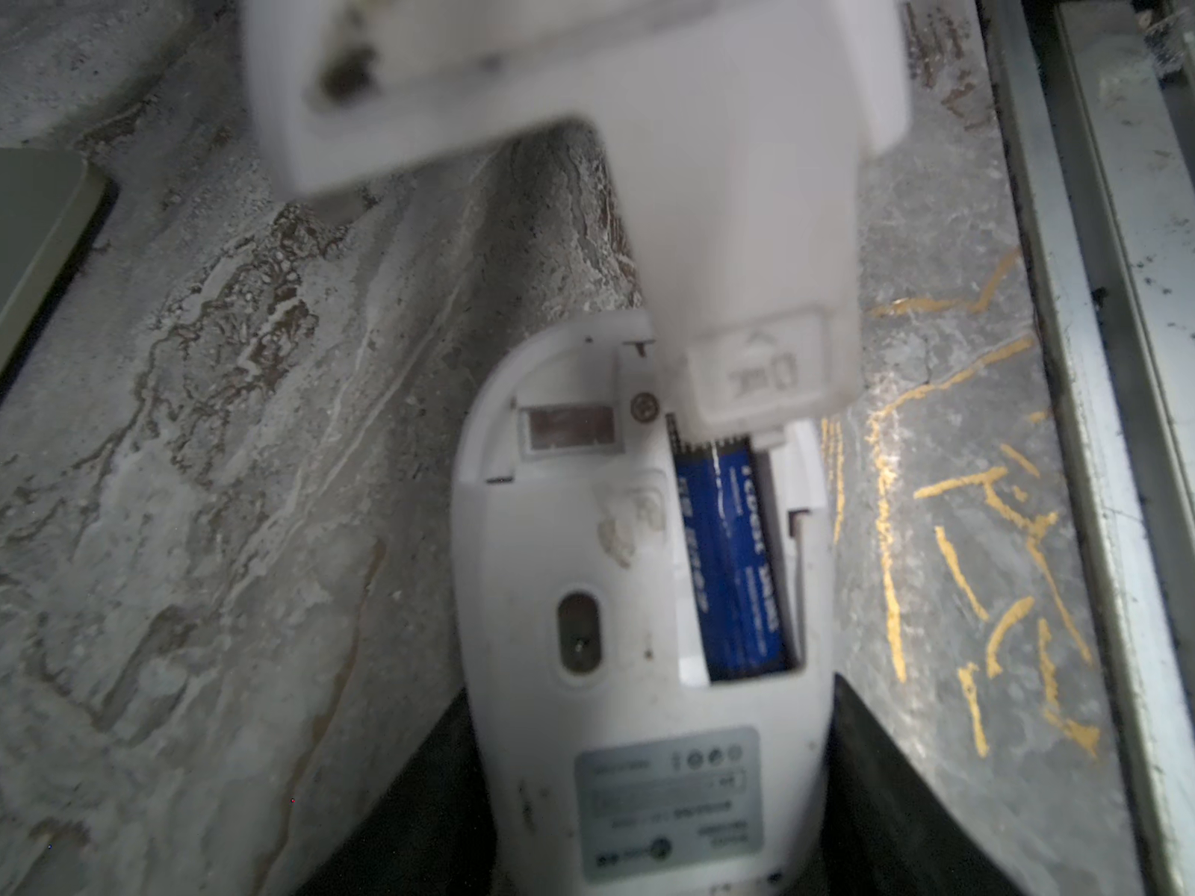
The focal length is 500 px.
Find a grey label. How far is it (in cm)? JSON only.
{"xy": [670, 797], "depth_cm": 7.3}
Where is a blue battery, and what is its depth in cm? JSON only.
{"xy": [730, 558], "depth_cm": 7.7}
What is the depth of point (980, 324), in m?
0.121
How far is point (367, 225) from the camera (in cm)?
14.7
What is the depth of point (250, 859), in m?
0.100
